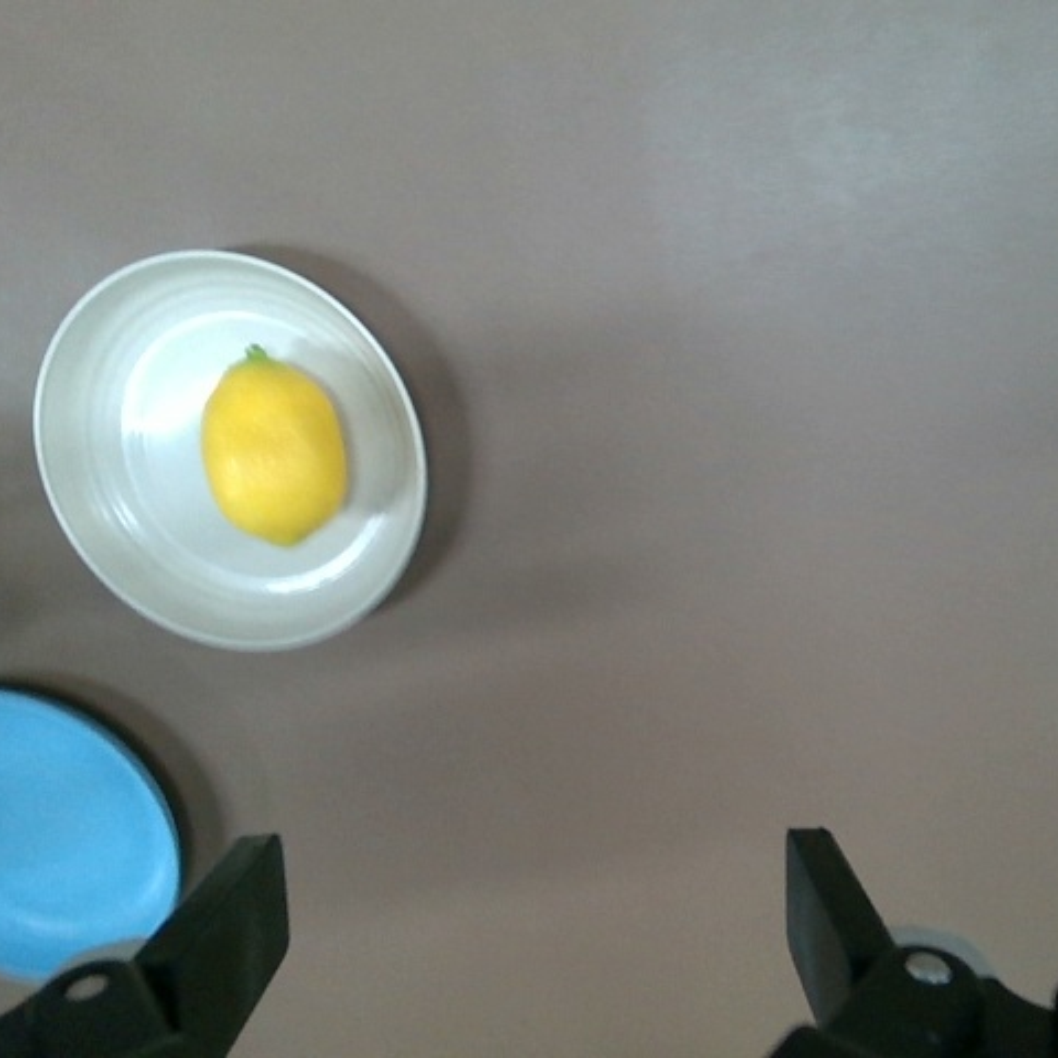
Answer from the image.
<question>Looking at the lemon, how wide is it, in centimetres?</question>
<answer>7.2 cm</answer>
<question>Using depth, how far is the lemon seen at [272, 439] from the blue plate seen at [31, 858], in centimetres?</question>
<answer>34.0 cm</answer>
<question>When you look at this picture and think about how far things are from the camera, which would you say is nearer, the lemon or the blue plate seen at [31, 858]?</question>
<answer>The lemon</answer>
